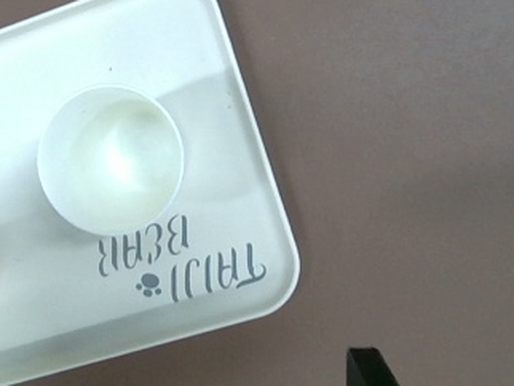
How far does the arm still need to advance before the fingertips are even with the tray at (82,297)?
approximately 233 mm
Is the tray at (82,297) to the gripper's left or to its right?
left
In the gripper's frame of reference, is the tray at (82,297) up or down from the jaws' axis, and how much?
down: 73 mm
